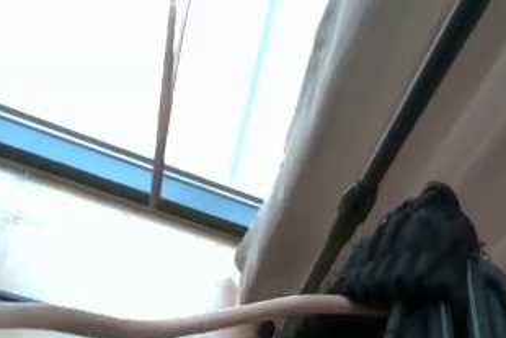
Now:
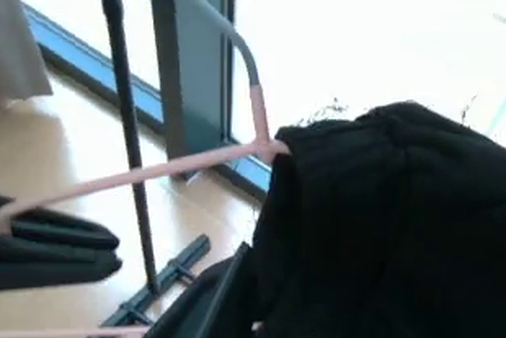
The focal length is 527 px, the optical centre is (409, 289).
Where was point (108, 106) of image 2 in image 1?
out of view
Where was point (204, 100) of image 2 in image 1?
out of view
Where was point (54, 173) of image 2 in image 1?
out of view
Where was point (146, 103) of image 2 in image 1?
out of view
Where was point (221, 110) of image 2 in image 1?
out of view
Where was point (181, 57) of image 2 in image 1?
out of view
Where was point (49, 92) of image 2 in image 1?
out of view
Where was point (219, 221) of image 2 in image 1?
out of view
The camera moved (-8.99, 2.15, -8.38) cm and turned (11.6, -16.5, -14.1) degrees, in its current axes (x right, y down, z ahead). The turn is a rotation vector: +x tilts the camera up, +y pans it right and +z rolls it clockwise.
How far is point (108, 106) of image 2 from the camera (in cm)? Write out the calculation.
Match in image 1: out of view, so can't triangulate
Depth ≈ 147.3 cm
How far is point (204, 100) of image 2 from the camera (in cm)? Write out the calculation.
Match in image 1: out of view, so can't triangulate
Depth ≈ 132.2 cm
